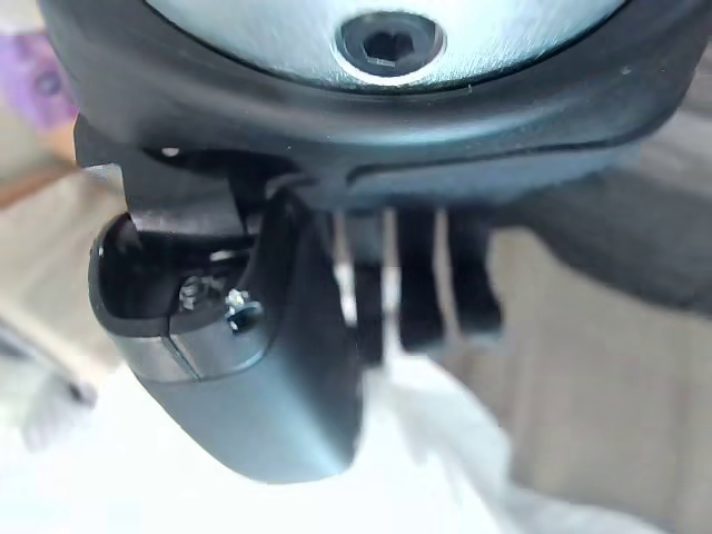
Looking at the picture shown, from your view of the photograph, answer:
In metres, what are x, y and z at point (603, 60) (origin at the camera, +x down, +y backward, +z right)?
(-0.030, -0.048, 0.034)

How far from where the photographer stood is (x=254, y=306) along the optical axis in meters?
0.05

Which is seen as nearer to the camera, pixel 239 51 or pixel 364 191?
pixel 239 51

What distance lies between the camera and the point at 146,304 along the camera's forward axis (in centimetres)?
5.7

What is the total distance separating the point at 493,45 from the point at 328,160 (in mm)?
30

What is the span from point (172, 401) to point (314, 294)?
3.2 cm

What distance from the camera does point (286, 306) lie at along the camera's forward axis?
2.37 inches

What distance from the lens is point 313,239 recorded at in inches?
2.81

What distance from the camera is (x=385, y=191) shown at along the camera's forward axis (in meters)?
0.07

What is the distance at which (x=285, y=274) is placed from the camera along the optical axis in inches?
2.40

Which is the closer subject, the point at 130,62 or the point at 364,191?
the point at 130,62

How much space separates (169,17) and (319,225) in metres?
0.04

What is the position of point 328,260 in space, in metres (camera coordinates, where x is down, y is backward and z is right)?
(-0.002, -0.076, -0.008)

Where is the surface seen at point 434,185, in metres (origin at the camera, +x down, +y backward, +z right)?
(-0.017, -0.067, 0.014)

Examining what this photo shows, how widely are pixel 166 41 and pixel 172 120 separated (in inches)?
0.47

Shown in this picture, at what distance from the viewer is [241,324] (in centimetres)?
5.4

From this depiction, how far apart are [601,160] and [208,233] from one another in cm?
7.2

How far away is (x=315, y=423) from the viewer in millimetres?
71

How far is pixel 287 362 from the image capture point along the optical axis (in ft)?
0.20

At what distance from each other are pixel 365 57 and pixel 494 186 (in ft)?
0.12
